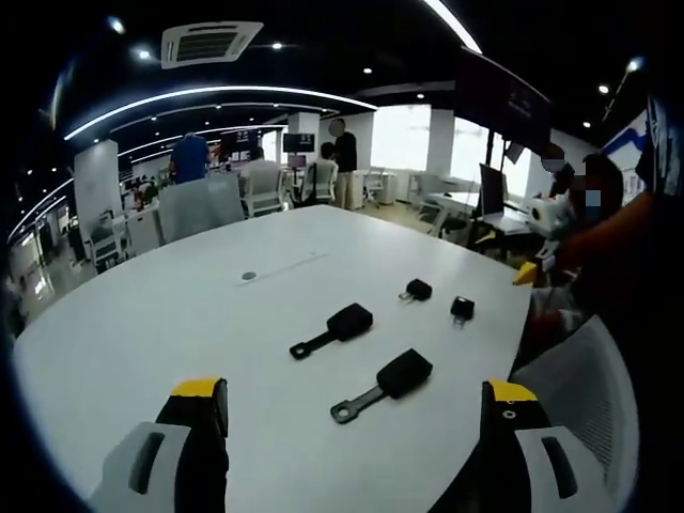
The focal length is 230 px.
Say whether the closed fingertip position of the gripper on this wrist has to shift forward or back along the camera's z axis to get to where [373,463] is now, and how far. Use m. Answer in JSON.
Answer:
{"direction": "forward", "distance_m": 0.079}

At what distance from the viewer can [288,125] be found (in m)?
5.463

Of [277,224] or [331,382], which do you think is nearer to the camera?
[331,382]

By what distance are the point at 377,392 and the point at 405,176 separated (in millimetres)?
5288

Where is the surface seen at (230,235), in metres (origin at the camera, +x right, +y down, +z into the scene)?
(-0.504, -0.153, 0.834)

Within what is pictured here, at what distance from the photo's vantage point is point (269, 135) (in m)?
5.638

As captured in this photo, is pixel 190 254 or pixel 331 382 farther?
pixel 190 254

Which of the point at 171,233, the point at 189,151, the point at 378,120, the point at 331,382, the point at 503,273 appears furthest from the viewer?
the point at 378,120

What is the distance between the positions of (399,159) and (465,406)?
5620 millimetres

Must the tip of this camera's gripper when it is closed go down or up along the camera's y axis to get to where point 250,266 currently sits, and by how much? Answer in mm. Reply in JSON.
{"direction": "up", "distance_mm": 76}

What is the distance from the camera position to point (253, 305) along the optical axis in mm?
451

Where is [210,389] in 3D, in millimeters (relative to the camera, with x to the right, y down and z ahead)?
(-66, 54, 79)

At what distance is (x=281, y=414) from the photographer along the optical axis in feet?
0.815

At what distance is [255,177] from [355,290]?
2249mm

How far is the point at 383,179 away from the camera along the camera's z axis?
15.744 feet

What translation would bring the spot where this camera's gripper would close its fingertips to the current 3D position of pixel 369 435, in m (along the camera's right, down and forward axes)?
(0.018, 0.146, 0.114)

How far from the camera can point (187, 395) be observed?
0.227 feet

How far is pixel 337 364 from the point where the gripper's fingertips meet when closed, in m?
0.235

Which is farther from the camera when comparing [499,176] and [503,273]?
[499,176]

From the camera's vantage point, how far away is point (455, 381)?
29.9 centimetres

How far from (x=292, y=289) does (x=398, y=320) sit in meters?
0.250

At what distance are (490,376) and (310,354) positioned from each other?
1.001 ft

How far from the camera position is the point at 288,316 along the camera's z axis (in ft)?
1.403

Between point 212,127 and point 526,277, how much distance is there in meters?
7.211

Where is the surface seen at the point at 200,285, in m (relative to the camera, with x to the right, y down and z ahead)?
(-0.401, 0.035, 0.502)

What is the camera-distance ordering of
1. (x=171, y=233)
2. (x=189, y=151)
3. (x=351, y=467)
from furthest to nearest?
(x=189, y=151) > (x=171, y=233) > (x=351, y=467)

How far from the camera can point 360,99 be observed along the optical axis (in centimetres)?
471.7
